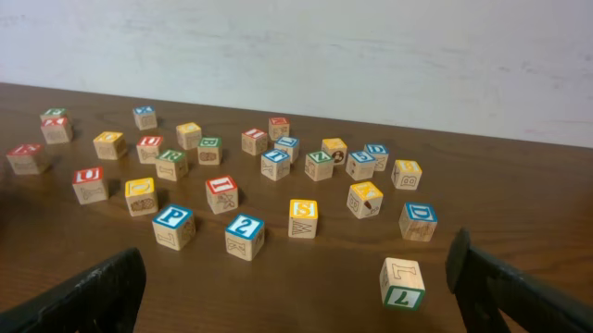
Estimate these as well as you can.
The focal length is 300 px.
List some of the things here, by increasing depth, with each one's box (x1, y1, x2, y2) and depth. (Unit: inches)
1. wooden alphabet block: [380, 257, 425, 310]; 9.9 in
2. wooden alphabet block: [225, 214, 265, 261]; 11.3 in
3. wooden alphabet block: [152, 204, 196, 251]; 11.4 in
4. wooden alphabet block: [288, 199, 318, 239]; 12.5 in
5. wooden alphabet block: [399, 203, 437, 241]; 12.7 in
6. wooden alphabet block: [125, 178, 158, 216]; 13.0 in
7. wooden alphabet block: [206, 176, 239, 214]; 13.4 in
8. wooden alphabet block: [72, 166, 108, 204]; 13.6 in
9. wooden alphabet block: [347, 181, 384, 219]; 13.7 in
10. wooden alphabet block: [6, 143, 50, 175]; 15.0 in
11. wooden alphabet block: [156, 150, 188, 181]; 15.3 in
12. wooden alphabet block: [261, 149, 291, 180]; 15.8 in
13. wooden alphabet block: [391, 160, 423, 190]; 15.9 in
14. wooden alphabet block: [305, 151, 334, 181]; 16.2 in
15. wooden alphabet block: [136, 136, 164, 164]; 16.4 in
16. wooden alphabet block: [94, 131, 127, 160]; 16.6 in
17. wooden alphabet block: [197, 137, 221, 165]; 16.8 in
18. wooden alphabet block: [242, 129, 268, 155]; 17.9 in
19. wooden alphabet block: [176, 122, 202, 150]; 18.1 in
20. wooden alphabet block: [132, 105, 158, 130]; 20.1 in

